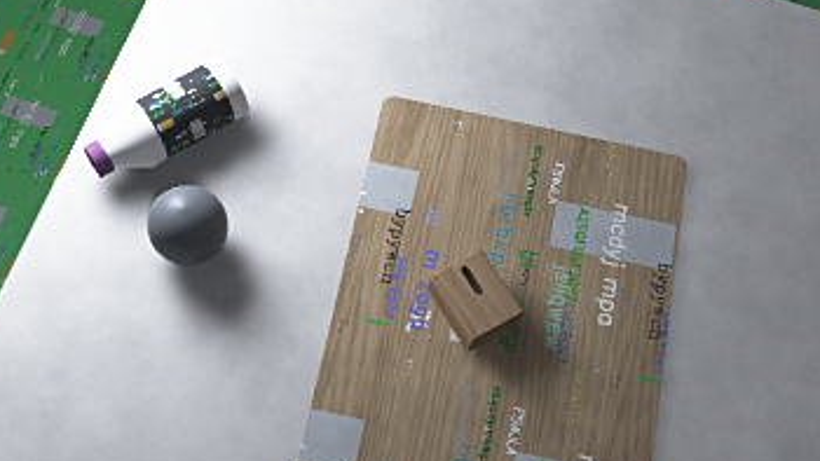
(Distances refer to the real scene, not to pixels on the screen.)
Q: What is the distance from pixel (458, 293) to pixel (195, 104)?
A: about 0.27 metres
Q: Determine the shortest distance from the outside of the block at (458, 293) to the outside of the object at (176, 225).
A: about 0.17 metres
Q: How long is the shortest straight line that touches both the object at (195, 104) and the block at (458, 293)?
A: about 0.22 metres
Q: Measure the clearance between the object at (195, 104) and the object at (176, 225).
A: about 0.04 metres
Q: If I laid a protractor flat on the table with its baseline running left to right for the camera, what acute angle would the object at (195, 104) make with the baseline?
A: about 36°
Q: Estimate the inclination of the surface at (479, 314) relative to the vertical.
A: about 90°
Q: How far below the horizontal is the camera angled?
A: about 65°
